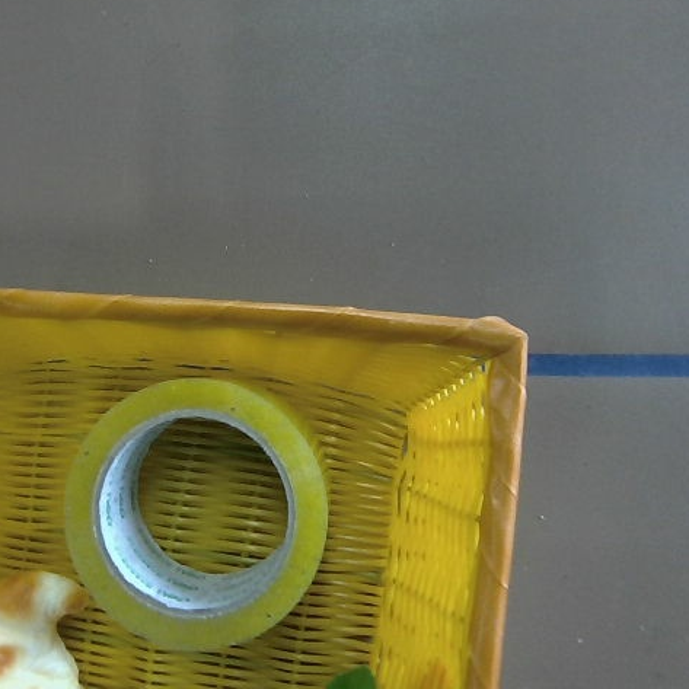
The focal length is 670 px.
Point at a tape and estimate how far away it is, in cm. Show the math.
Position in the image: (182, 608)
Edge pixels: (196, 379), (196, 650)
Apparent span = 650 - 379 = 271 px
Actual span: about 10.7 cm
Depth = focal length * actual span / apparent span = 670 * 10.7 / 271 = 26.5 cm
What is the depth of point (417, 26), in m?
0.320
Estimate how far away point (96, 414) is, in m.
0.326
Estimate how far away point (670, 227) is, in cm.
30.4
